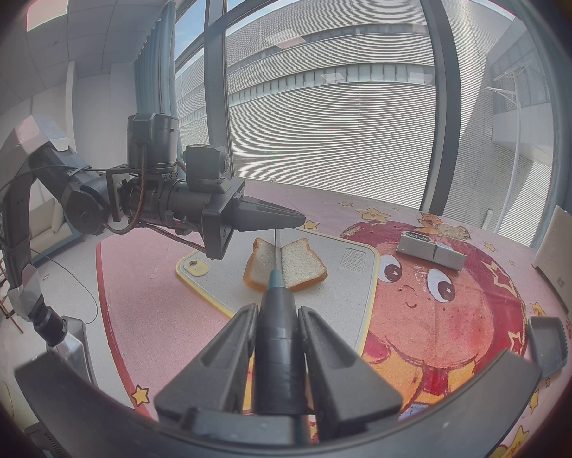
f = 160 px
Query: Pick the farther one: point <313, 169> or the bread at <301, 269>.
Result: point <313, 169>
Query: Check whether the distance from the camera to point <232, 150> exceeds 0.95 meters. (yes/no)
Result: Yes
Query: Does point <188, 204> lie farther from the camera than point <387, 196>? (yes/no)
Result: No
Query: Is distance camera to point <275, 166> smaller than 0.6 meters? (yes/no)
Result: No
